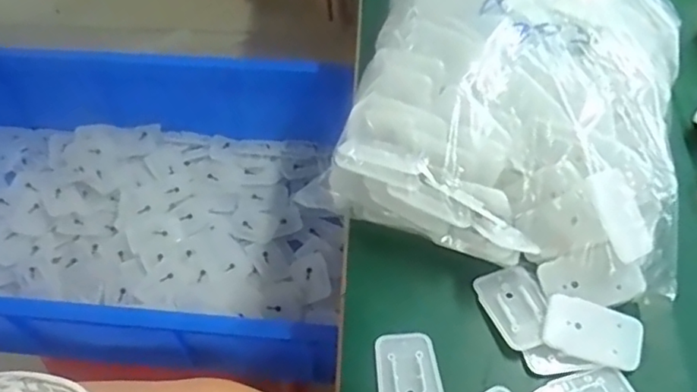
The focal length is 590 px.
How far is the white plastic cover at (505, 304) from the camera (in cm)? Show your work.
Edge pixels: (497, 270), (536, 347)
Actual size ~ 6.6 cm
Size in pixels = sqrt((536 - 497)**2 + (347 - 270)**2) = 86 px
Distance from the camera = focal length * actual size / size in pixels = 590 * 6.6 / 86 = 45.3 cm
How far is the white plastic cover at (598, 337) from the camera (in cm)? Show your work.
Edge pixels: (544, 317), (641, 348)
Actual size ~ 7.4 cm
Size in pixels = sqrt((641 - 544)**2 + (348 - 317)**2) = 102 px
Distance from the camera = focal length * actual size / size in pixels = 590 * 7.4 / 102 = 42.8 cm
